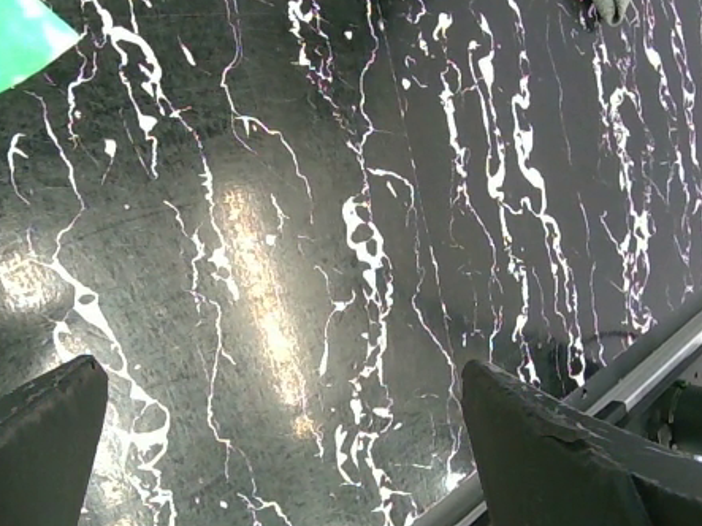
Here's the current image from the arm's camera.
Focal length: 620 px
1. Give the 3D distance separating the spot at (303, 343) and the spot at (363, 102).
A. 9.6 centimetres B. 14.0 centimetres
B.
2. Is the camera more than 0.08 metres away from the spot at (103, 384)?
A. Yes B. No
A.
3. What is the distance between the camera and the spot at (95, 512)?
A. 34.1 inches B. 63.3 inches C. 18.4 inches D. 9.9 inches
D.
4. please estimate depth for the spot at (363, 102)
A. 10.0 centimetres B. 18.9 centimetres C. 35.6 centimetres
C.
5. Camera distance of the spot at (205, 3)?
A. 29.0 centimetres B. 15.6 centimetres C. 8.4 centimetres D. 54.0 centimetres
A.
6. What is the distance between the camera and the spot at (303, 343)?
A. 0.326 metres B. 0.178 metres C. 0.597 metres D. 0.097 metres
A.
